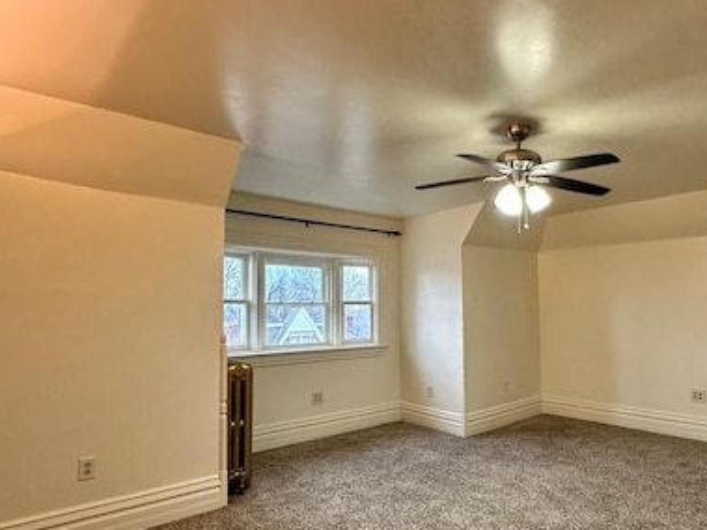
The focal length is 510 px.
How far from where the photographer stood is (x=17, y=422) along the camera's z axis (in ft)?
9.24

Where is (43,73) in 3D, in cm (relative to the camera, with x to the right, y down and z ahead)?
(-122, -76, 237)

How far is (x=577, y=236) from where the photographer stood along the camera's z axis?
5.02m

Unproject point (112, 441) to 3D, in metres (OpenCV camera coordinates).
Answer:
(-1.29, 0.98, 3.03)

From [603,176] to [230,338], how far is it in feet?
10.9

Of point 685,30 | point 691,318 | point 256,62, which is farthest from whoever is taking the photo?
point 691,318

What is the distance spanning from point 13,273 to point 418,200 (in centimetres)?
289

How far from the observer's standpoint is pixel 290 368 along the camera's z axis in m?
4.70

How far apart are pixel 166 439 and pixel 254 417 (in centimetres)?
134

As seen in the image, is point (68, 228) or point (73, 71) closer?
point (73, 71)

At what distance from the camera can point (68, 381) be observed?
2.95 m

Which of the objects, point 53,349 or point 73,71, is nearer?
point 73,71

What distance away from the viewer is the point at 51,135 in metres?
2.76

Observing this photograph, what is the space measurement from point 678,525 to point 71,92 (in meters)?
3.71

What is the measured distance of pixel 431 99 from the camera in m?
2.44

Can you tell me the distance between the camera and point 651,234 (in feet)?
14.8

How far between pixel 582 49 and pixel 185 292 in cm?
255

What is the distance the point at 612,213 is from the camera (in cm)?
454

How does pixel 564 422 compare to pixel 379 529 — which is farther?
pixel 564 422

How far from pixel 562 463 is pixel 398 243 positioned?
8.93 ft

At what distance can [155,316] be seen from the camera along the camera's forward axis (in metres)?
3.22

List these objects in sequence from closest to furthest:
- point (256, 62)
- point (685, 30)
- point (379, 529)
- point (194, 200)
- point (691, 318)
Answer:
point (685, 30)
point (256, 62)
point (379, 529)
point (194, 200)
point (691, 318)

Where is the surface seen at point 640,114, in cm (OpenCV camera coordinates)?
(149, -77, 250)
